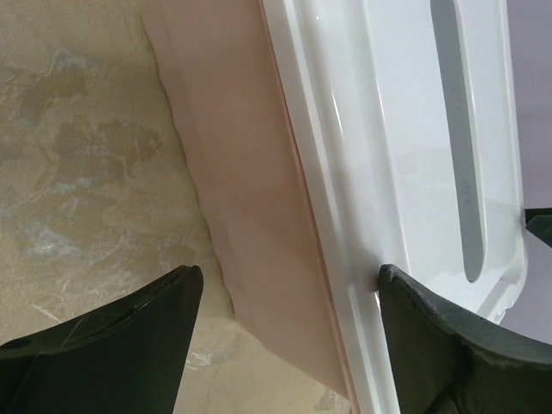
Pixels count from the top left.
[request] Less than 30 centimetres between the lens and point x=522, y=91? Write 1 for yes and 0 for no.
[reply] 0
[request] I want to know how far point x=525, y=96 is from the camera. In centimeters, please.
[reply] approx. 52.0 centimetres
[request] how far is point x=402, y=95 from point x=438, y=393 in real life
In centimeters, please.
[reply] approx. 12.5 centimetres
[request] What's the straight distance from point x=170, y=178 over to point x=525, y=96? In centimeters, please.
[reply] approx. 53.5 centimetres
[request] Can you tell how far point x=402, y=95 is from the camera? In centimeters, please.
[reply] approx. 16.2 centimetres
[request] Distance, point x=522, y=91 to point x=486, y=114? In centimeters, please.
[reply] approx. 40.3 centimetres
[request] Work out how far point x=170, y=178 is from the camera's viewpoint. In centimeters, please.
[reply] approx. 25.7 centimetres
